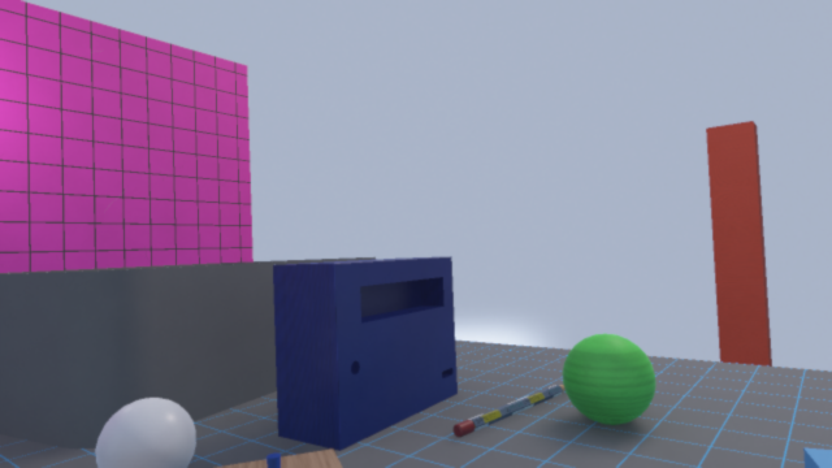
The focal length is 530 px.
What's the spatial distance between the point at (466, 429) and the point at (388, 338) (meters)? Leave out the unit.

0.076

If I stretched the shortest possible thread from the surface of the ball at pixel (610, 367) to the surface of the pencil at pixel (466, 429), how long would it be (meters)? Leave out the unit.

0.032

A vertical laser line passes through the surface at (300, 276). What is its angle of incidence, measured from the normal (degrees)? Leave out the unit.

90

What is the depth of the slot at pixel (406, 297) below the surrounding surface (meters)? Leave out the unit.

0.021

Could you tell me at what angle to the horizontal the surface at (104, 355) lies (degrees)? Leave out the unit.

90

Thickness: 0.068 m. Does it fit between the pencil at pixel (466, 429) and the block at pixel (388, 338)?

No.

